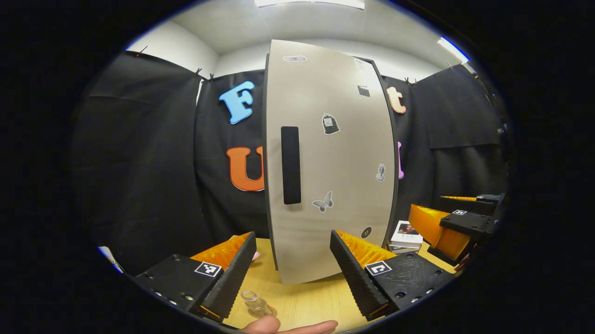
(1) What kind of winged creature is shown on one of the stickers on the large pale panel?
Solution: One of the stickers shows a butterfly.
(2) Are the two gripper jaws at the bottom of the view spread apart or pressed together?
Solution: Spread apart.
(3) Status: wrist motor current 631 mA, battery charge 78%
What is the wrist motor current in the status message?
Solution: 631 mA
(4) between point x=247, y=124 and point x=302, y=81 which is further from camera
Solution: Point x=247, y=124
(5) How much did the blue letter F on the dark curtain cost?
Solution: Can't tell from the photo.
